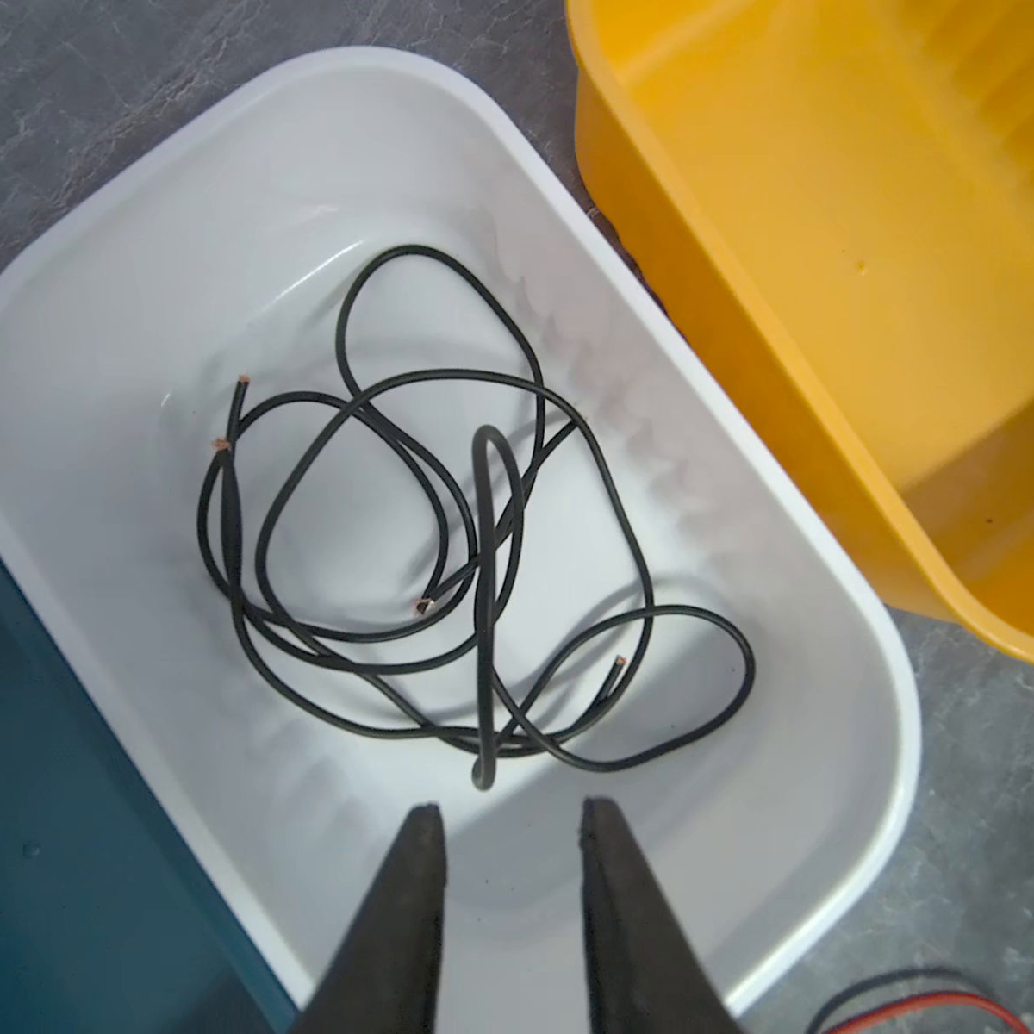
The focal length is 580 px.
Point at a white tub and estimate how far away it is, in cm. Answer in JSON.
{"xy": [94, 358], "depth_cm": 17.3}
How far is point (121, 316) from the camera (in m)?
0.172
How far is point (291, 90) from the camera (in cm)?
15.4
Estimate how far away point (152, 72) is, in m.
0.223
